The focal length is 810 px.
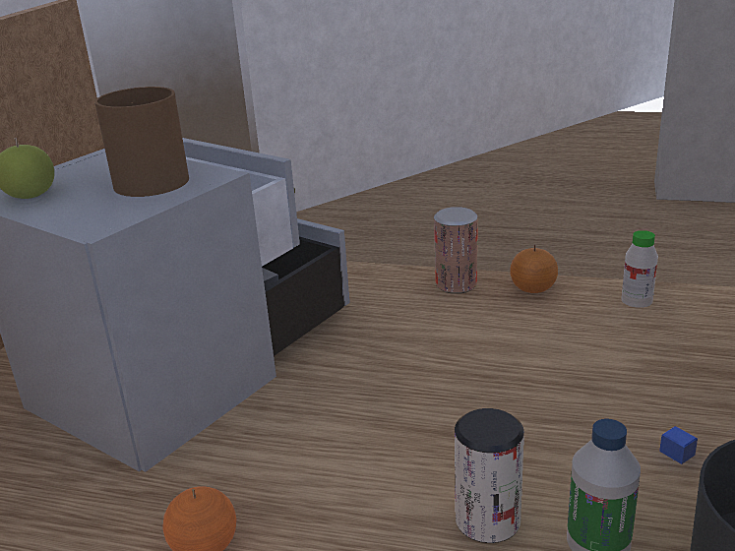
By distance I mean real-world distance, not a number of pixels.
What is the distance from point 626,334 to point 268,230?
1.694 feet

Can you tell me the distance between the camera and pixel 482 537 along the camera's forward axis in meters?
0.798

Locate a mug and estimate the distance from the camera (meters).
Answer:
[143,141], 0.882 meters

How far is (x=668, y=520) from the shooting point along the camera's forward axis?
2.688 feet

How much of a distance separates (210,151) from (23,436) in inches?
17.26

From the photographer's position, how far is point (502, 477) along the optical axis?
30.05 inches

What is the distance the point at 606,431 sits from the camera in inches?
28.91

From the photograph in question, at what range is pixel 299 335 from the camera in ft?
3.766

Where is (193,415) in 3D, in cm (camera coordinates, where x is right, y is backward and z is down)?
(-20.9, -97.5, 16.8)

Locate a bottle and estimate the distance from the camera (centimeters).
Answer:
[603,496], 73.6 centimeters

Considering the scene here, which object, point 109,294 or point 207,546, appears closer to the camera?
point 207,546

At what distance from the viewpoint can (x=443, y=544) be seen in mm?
808

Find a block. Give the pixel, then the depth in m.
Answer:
(678, 445), 0.884 m

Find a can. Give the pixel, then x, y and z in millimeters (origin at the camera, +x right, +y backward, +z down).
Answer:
(488, 474), at (113, -761, 187)

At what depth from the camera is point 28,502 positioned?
2.947 feet

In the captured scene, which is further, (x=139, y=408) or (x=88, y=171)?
(x=88, y=171)

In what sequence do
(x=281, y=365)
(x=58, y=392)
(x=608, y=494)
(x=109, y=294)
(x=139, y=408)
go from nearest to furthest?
1. (x=608, y=494)
2. (x=109, y=294)
3. (x=139, y=408)
4. (x=58, y=392)
5. (x=281, y=365)

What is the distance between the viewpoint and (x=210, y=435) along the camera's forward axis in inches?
38.80

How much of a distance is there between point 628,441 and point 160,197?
0.598 metres

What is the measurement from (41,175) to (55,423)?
0.319 m

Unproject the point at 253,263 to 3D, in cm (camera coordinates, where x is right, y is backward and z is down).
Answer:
(-14.0, -100.0, -1.5)
